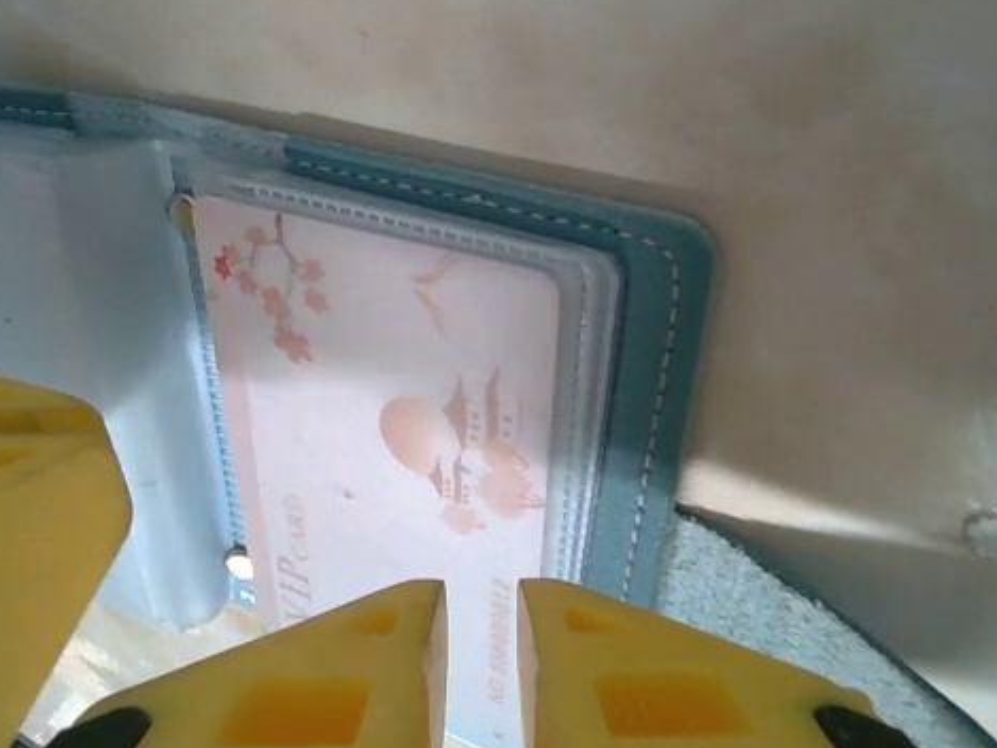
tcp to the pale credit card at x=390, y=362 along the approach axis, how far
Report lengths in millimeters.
Something like 28 mm.
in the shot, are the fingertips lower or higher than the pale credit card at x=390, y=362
In the shot, the fingertips appear lower than the pale credit card at x=390, y=362.
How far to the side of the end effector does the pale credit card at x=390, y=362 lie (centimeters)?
Maybe 1.2 cm to the left.
